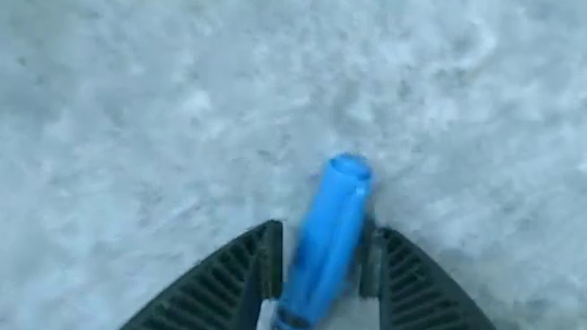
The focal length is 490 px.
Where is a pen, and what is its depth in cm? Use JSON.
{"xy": [333, 204], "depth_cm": 11.3}
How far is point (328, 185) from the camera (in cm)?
11.4
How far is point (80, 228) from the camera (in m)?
0.137
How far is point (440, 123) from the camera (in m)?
0.110
